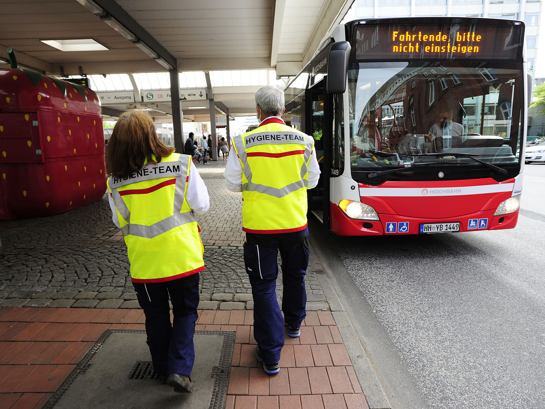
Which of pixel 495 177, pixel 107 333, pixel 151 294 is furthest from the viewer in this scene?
pixel 495 177

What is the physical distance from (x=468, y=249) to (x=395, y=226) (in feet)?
5.18

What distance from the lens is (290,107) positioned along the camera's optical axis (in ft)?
28.8

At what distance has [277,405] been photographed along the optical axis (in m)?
2.26

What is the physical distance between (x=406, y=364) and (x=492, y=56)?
423 cm

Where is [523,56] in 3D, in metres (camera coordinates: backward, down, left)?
(-4.96, -2.01, -3.41)

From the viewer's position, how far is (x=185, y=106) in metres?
31.7

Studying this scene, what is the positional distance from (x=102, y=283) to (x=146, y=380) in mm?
2077

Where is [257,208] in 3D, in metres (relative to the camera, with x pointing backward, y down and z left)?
(-2.57, 0.03, 0.11)

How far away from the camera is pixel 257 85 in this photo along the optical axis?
2642 cm

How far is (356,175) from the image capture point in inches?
190

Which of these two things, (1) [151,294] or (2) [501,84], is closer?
(1) [151,294]

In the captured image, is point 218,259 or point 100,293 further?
point 218,259

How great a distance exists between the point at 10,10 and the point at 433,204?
1003 cm

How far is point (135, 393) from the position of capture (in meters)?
2.37

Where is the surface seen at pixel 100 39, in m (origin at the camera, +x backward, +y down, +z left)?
(-10.67, -4.85, 5.04)

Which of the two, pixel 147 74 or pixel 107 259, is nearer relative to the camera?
pixel 107 259

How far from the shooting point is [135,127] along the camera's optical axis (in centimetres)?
216

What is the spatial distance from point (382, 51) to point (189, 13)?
595 cm

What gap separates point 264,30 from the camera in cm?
1033

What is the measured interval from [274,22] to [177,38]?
352cm

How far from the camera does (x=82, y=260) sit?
501 cm

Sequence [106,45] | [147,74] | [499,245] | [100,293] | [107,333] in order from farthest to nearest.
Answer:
[147,74] → [106,45] → [499,245] → [100,293] → [107,333]
